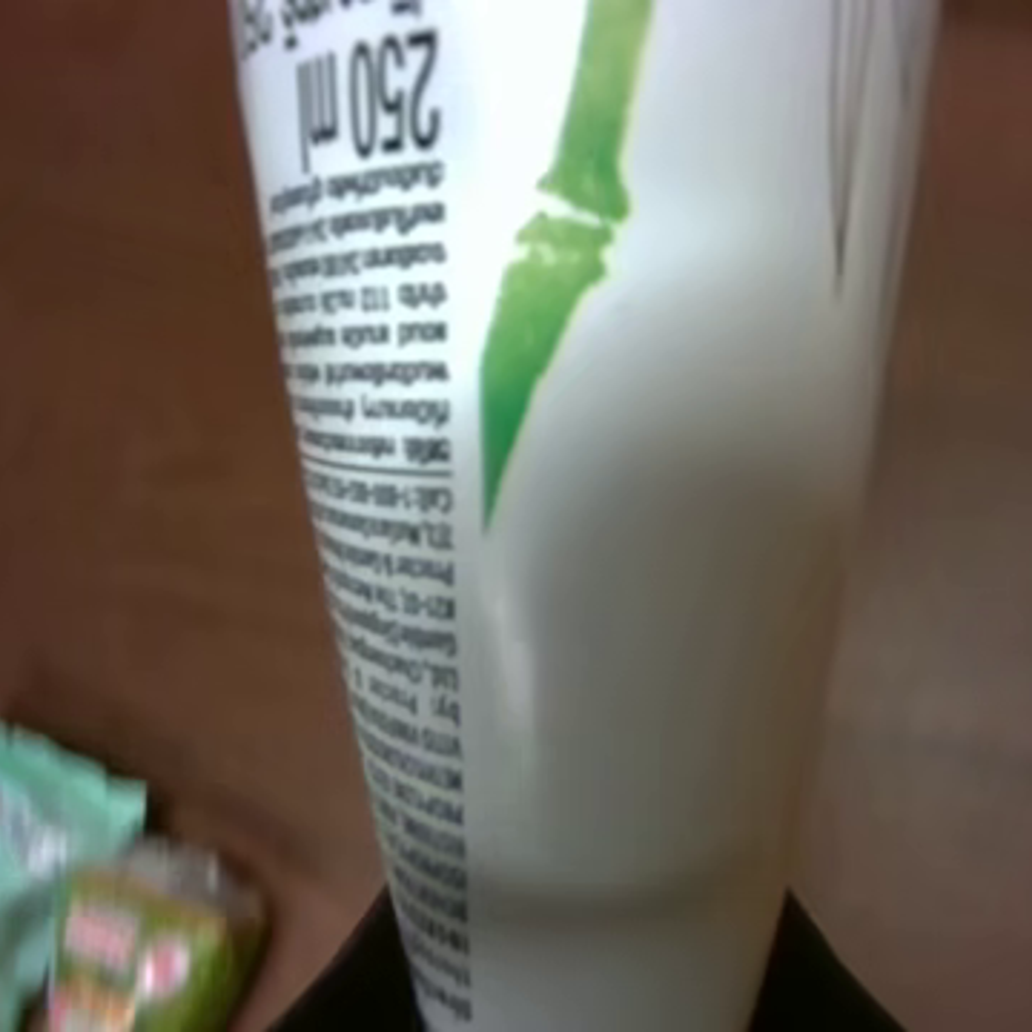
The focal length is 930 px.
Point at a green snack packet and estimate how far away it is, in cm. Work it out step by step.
Position in the image: (164, 921)
Edge pixels: (62, 930), (254, 959)
Apparent span = √((254 - 62)² + (959 - 930)²) = 194 px
Actual span ≈ 5.7 cm
Depth = focal length · actual span / apparent span = 930 · 5.7 / 194 = 27.3 cm
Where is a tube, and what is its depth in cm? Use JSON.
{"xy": [583, 184], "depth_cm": 5.0}
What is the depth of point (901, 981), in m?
0.27
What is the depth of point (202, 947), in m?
0.27
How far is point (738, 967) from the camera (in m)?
0.06
